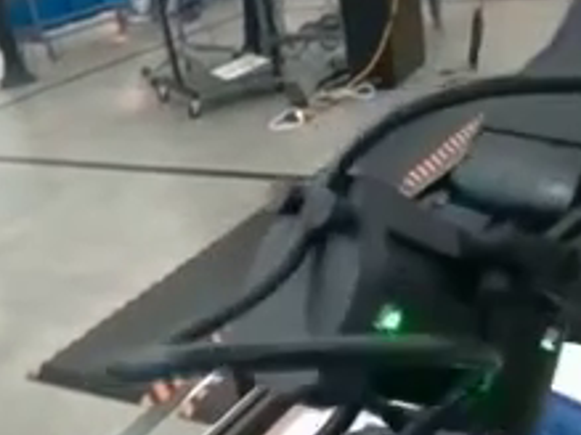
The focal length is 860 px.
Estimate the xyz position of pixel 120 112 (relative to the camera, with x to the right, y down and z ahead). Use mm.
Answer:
(-984, -595, 5160)

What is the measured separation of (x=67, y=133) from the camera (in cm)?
491.6

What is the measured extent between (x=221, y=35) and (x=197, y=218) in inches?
93.47

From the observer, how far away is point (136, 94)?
5480 mm

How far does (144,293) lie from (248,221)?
0.584 m

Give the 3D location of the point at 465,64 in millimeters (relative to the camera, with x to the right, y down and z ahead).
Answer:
(943, -806, 4693)

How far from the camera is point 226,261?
9.907 ft

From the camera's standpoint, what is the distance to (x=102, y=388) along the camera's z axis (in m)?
2.396

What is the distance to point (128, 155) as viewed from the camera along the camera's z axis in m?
4.361

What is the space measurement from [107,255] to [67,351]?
2.281 feet

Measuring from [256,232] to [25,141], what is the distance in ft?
7.468

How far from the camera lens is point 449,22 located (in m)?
5.426

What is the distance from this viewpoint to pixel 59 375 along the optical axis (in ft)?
8.194

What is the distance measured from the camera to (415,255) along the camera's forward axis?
0.280 metres

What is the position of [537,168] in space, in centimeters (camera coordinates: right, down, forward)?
(8.9, -1.7, 30.9)

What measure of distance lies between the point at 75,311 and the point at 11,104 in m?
3.280

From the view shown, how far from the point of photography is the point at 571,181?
0.298 meters

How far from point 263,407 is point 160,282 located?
7.620 feet
